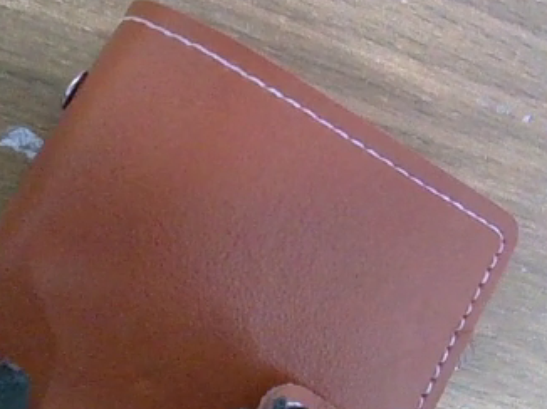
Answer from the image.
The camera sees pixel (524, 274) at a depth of 12.8 centimetres.
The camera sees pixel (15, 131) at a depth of 10.3 centimetres.
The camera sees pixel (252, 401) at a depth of 10.0 centimetres.
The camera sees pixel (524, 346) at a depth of 12.9 centimetres.
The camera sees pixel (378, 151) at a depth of 10.3 centimetres.
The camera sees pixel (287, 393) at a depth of 9.8 centimetres.
